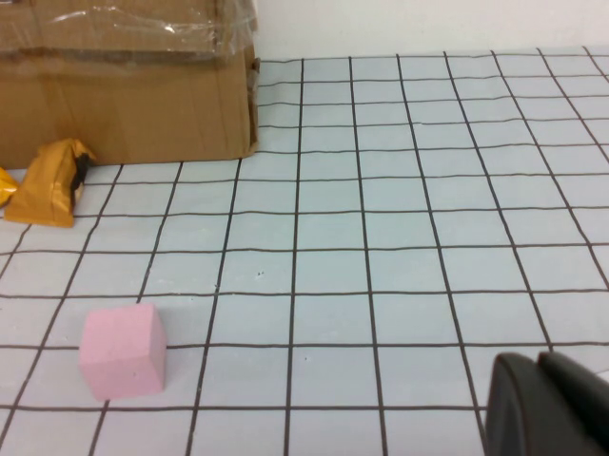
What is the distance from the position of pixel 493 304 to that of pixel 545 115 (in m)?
0.26

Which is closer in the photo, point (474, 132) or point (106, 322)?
point (106, 322)

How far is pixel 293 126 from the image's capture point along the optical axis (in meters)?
0.54

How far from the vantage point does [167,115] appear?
1.483 feet

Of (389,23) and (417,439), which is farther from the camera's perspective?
(389,23)

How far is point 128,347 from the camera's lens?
0.31 metres

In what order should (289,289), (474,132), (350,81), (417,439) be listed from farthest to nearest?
(350,81) > (474,132) > (289,289) > (417,439)

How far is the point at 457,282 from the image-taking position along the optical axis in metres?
0.40

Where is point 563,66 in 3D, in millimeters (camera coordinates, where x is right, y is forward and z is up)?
(283, 631, 190)

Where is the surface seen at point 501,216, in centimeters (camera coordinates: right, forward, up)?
(15.5, 45.2, 1.9)

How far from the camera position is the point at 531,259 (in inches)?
16.42

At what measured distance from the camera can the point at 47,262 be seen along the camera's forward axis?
1.354 feet

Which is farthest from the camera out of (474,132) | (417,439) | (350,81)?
(350,81)

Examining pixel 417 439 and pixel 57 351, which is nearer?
pixel 417 439

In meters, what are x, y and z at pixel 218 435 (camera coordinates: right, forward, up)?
(-0.046, 0.316, -0.106)

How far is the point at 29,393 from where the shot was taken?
335mm

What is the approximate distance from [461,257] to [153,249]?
0.22 meters

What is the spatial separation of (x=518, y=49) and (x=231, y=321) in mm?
487

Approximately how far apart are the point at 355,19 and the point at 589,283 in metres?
0.37

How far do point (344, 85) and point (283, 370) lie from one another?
0.35 metres

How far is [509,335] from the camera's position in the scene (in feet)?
1.21

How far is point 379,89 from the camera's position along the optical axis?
1.953ft

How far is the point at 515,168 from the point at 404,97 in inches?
5.67
